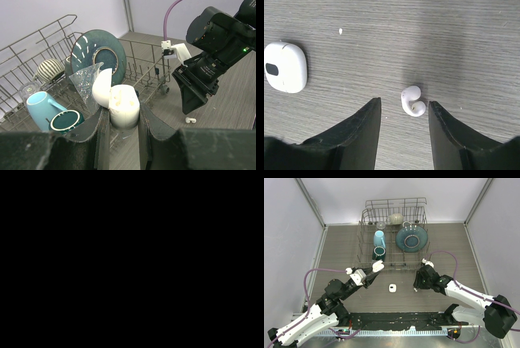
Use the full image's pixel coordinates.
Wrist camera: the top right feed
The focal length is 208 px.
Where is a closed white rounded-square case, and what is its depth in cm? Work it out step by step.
Pixel: (285, 67)
Opposite edges: (285, 42), (285, 92)
Apparent size = 92 − 42 = 50 px
True size ≈ 5.2 cm
Depth = focal length × true size ÷ apparent size = 208 × 5.2 ÷ 50 = 21.6 cm
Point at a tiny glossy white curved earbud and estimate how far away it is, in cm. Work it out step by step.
Pixel: (406, 100)
Opposite edges: (408, 87), (417, 116)
Apparent size = √((417 − 408)² + (116 − 87)²) = 30 px
True size ≈ 2.7 cm
Depth = focal length × true size ÷ apparent size = 208 × 2.7 ÷ 30 = 18.7 cm
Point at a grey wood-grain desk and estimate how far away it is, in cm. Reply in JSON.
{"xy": [502, 33], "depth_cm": 15.6}
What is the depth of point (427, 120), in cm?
19.8
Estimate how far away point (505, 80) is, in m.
0.17
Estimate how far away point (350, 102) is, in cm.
22.1
